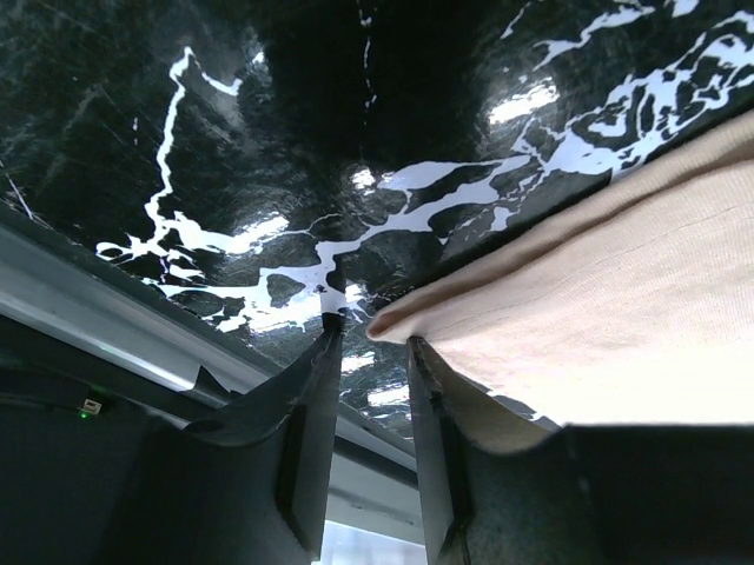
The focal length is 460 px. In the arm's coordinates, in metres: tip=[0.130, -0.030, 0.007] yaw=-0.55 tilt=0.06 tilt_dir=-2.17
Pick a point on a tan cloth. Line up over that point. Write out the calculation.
Tan cloth: at (610, 317)
Spot straight below the gripper: (373, 340)
Offset right in the picture ~ 0.070 m
Offset up in the picture ~ 0.018 m
Picture right, in the arm's axes = (cos(yaw), sin(yaw)) = (cos(-0.55), sin(-0.55)) = (0.853, -0.523)
Picture up, in the arm's axes = (-sin(yaw), cos(yaw)) = (0.523, 0.853)
Move = offset right * picture right + offset up * picture up = 0.070 * (0.853, -0.523) + 0.018 * (0.523, 0.853) = (0.069, -0.021) m
Goal = tip + move = (0.130, -0.030) + (0.069, -0.021) = (0.199, -0.051) m
Length of the move = sqrt(0.069**2 + (-0.021)**2) = 0.072 m
Already lined up (within 0.02 m)? 0.072 >= 0.02, so no
